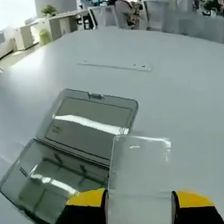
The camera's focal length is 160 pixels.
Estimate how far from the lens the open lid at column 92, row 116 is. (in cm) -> 28.3 cm
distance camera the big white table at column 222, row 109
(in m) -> 0.339 m
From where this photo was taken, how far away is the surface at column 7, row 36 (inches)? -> 143.2 in
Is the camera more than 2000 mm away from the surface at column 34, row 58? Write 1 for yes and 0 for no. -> 0
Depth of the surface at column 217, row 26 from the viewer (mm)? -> 793 mm
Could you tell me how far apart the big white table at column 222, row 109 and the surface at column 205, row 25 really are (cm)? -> 82.3 cm
